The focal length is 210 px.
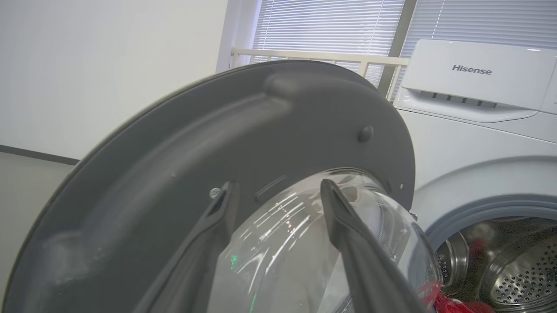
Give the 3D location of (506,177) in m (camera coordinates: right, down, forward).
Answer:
(0.360, 0.014, 0.320)

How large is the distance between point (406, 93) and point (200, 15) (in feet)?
4.46

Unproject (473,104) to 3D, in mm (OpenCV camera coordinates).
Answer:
(312, -102, 329)

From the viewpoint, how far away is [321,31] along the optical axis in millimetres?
1392

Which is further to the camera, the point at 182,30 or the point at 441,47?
the point at 182,30

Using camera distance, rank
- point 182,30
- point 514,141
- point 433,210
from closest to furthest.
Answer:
1. point 514,141
2. point 433,210
3. point 182,30

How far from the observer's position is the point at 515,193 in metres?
0.32

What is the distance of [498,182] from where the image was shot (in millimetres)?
327

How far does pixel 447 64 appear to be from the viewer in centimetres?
34.2

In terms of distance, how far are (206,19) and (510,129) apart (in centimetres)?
150.1

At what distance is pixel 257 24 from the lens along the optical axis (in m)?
1.64

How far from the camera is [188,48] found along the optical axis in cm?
128.6

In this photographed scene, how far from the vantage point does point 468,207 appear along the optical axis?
34.9 centimetres

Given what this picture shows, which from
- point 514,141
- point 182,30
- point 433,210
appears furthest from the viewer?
point 182,30

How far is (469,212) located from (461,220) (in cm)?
1.8

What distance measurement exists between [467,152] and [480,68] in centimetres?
13.4

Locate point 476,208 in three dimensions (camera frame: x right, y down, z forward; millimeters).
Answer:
(329, 67, 343)

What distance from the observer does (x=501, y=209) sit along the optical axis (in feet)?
1.06

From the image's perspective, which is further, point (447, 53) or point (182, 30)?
point (182, 30)

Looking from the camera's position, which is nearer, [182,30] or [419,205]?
[419,205]

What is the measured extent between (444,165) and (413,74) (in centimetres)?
16.8

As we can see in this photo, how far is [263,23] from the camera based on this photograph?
161.4 cm

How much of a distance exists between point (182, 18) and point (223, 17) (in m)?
0.23
